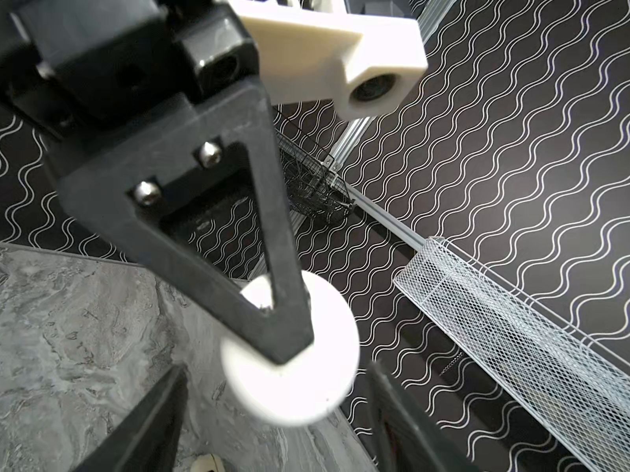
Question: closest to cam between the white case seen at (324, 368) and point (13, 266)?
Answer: Pretty sure it's the white case seen at (324, 368).

